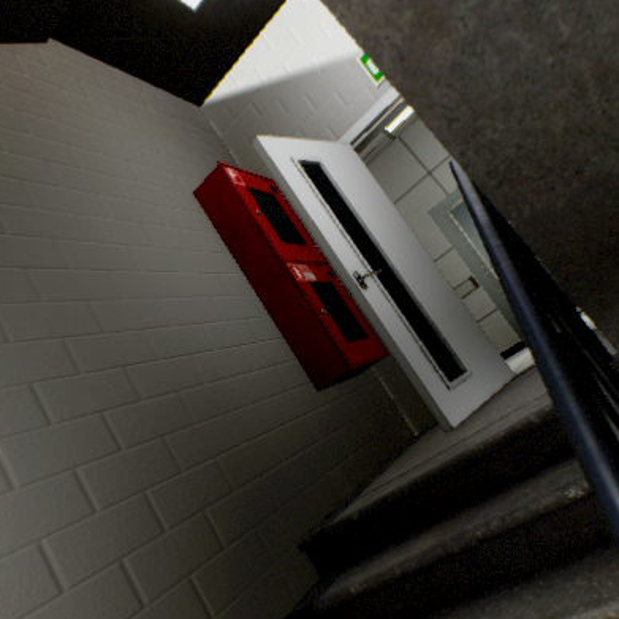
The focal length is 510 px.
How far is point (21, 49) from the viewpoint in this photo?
3.02 metres

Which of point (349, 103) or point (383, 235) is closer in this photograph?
point (383, 235)

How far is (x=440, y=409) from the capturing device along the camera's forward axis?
2688 mm

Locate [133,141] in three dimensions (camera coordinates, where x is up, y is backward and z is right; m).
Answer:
(1.05, -3.34, -1.12)

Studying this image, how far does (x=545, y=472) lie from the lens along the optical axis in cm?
165

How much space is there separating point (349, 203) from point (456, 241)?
3.79 m

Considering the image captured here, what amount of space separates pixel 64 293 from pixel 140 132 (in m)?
1.77

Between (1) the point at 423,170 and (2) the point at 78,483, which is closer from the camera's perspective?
(2) the point at 78,483

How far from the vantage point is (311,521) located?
234 centimetres

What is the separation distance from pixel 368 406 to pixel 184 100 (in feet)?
9.79

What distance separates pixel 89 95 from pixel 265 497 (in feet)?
8.78

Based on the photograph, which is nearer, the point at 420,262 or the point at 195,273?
the point at 195,273

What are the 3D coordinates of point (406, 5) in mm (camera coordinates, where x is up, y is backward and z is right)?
(358, -627, 115)

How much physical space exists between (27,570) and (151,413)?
745 millimetres

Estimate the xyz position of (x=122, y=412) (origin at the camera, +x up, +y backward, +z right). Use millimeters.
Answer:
(-405, -1945, -720)

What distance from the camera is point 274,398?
2.74 metres

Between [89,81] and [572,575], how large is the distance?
368 cm

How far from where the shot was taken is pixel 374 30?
640 millimetres

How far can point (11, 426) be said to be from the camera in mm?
1600

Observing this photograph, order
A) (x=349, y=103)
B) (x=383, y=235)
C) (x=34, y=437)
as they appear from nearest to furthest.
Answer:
1. (x=34, y=437)
2. (x=383, y=235)
3. (x=349, y=103)

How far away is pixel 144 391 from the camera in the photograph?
6.86 feet

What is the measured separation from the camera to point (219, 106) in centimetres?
452

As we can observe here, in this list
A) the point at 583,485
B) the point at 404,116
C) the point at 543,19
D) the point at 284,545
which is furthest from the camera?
the point at 404,116
